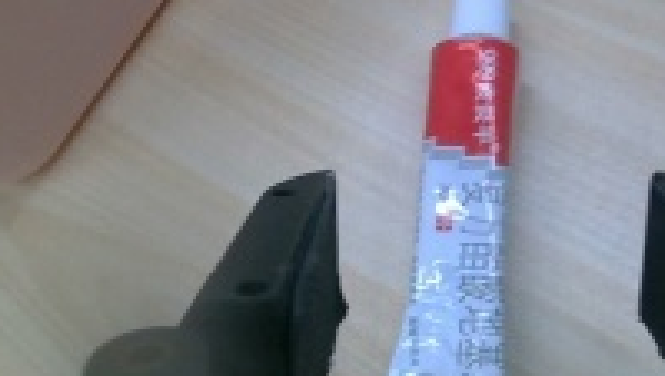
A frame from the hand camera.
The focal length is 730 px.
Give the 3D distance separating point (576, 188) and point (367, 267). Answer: 5.3 centimeters
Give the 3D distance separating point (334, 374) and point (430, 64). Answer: 7.6 centimeters
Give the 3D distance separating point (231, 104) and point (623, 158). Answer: 10.2 centimeters
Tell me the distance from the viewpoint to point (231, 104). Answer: 19.7 centimeters
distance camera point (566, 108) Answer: 16.9 centimeters
